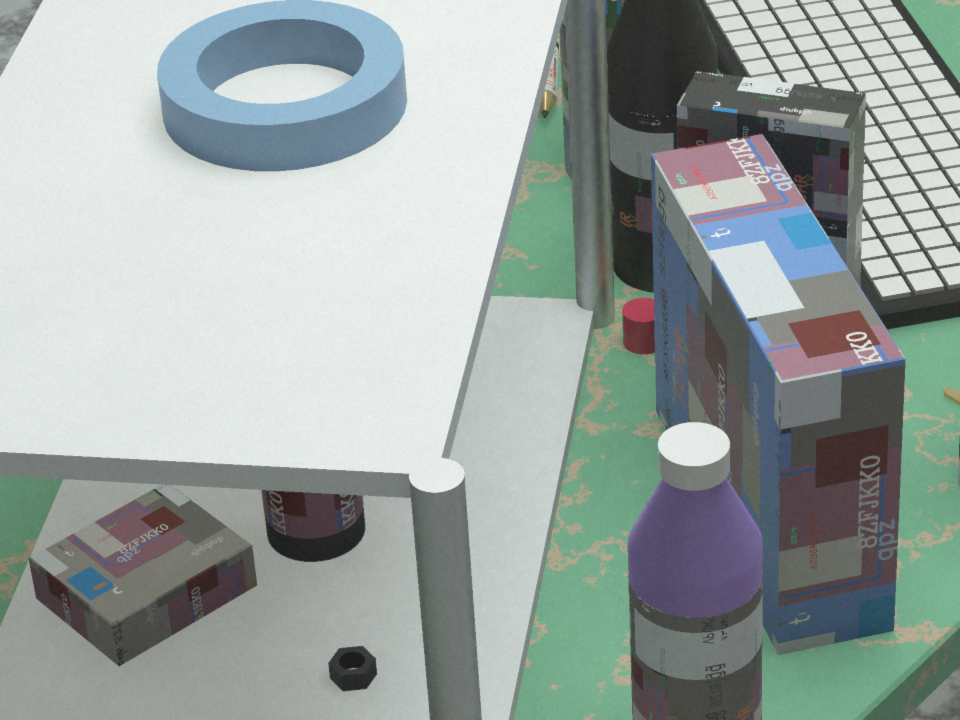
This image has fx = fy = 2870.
> what is distance of the surface at <496, 242> to the camera
1.21 m
> How far off is the box located at <143, 573> from whoever took this picture?
1.37 m
> Tell me which of the nut located at <350, 675> and the cap located at <639, 326> sits nearer to the lens.
The nut
> What is the Euclidean distance between the nut located at <350, 675> and the cap located at <639, 326>?
0.31 m
> How far from the surface at <135, 552> is the surface at <772, 621>?
0.31 m
> depth from camera for the surface at <339, 78>
1.33 m
> Could you estimate how far the surface at <772, 621> is from the camera?
1.35 m
